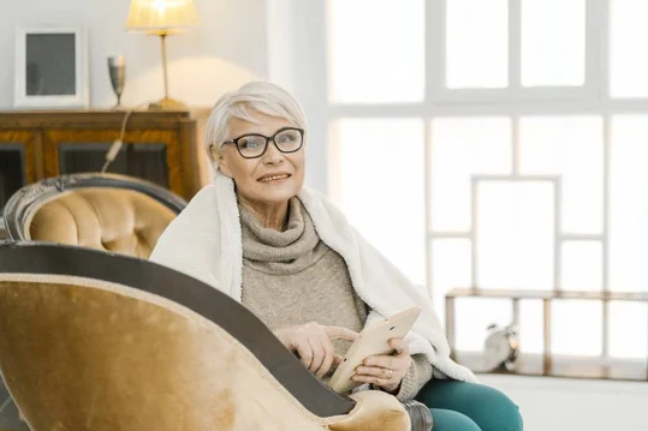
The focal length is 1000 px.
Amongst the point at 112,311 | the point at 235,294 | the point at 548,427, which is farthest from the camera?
the point at 548,427

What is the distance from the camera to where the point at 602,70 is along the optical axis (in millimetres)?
3282

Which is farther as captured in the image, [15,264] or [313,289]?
[313,289]

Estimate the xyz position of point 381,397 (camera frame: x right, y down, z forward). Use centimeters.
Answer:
(10, 31, 167)

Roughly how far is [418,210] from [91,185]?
4.26 feet

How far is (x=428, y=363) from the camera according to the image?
6.63 feet

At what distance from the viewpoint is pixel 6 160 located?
3.23 meters

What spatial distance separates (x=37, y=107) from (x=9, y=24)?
35cm

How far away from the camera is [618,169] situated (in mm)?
3301

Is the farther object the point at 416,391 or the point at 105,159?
the point at 105,159

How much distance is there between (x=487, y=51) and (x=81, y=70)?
139 cm

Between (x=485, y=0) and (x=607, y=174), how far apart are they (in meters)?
0.71

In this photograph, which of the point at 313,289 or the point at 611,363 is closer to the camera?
the point at 313,289

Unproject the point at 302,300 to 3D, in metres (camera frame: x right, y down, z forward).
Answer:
(-0.04, 0.17, 1.98)

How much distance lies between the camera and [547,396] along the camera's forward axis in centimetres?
324

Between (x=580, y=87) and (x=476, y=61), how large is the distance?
0.35m

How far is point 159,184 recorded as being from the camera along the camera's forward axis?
312 cm

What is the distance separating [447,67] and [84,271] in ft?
7.28

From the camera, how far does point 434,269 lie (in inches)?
138

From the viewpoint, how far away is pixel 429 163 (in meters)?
3.45

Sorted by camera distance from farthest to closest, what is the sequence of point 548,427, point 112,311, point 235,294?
point 548,427 → point 235,294 → point 112,311

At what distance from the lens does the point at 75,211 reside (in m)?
2.50

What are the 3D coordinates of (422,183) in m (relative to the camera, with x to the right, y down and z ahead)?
(0.34, -0.11, 3.49)
